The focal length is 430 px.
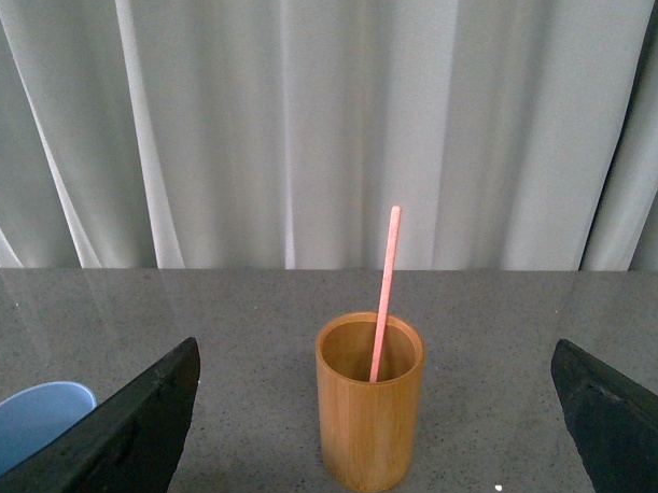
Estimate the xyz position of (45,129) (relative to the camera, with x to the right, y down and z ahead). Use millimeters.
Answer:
(-361, -149, 547)

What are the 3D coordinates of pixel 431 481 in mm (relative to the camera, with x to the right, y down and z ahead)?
(88, 203, 363)

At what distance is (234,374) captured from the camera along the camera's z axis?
1.568 ft

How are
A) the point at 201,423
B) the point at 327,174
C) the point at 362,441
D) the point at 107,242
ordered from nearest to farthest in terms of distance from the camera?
the point at 362,441, the point at 201,423, the point at 327,174, the point at 107,242

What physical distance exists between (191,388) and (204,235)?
580 mm

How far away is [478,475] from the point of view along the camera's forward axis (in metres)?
0.367

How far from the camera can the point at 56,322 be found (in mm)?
563

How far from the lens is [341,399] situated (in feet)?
1.009

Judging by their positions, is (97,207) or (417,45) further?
(97,207)

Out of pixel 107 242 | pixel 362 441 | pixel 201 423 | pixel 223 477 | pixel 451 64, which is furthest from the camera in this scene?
pixel 107 242

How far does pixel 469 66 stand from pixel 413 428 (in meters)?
0.415

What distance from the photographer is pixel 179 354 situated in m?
0.090

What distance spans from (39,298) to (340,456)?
509 millimetres

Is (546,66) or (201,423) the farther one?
(546,66)

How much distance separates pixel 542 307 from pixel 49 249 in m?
0.750

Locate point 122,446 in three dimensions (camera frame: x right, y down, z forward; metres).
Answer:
(-0.034, 0.033, 0.069)

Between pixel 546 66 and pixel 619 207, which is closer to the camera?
pixel 546 66

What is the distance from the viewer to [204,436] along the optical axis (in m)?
0.407

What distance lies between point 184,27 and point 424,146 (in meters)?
0.326

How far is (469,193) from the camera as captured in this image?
0.609 meters

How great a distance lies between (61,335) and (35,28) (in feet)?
1.204

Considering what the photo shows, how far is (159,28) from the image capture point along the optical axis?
1.626ft

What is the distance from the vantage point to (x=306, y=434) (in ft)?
1.334
